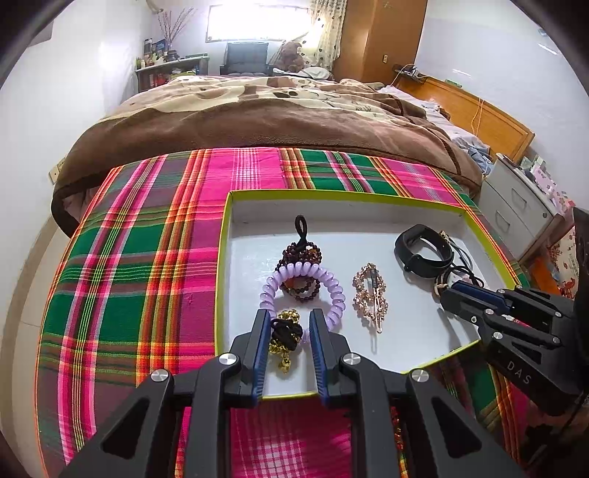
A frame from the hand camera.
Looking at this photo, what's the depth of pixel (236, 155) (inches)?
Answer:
10.9 in.
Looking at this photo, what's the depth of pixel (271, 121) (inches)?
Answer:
22.0 in.
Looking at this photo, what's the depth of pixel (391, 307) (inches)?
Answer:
6.2 in.
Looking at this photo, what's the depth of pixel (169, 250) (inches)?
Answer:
6.6 in.
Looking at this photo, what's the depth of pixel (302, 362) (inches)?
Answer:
5.0 in.
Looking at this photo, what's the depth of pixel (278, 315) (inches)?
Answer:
5.7 in.
